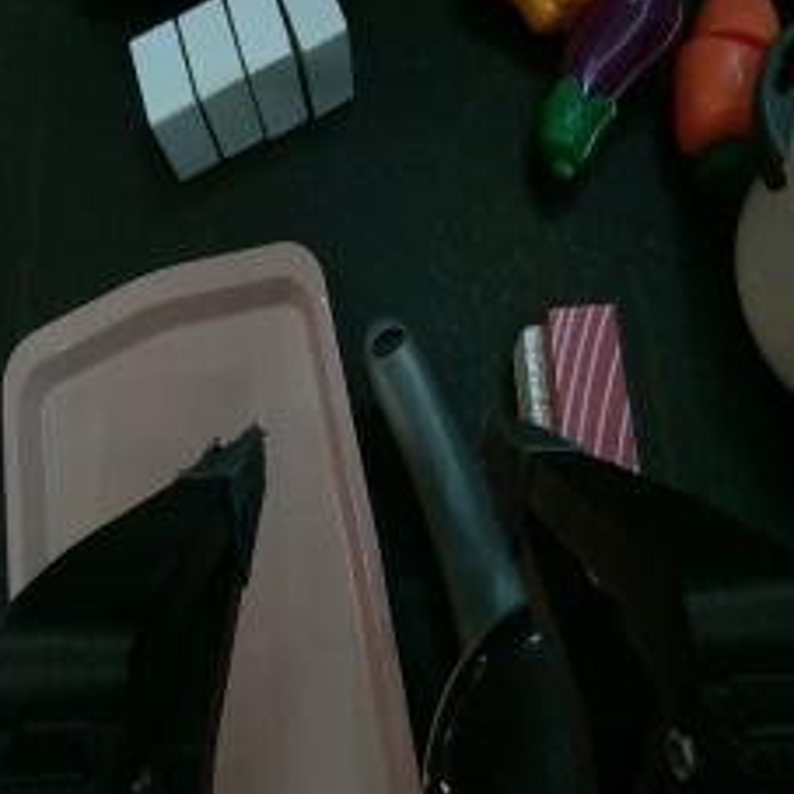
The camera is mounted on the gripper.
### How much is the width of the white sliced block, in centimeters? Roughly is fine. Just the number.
2

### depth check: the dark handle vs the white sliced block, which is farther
white sliced block

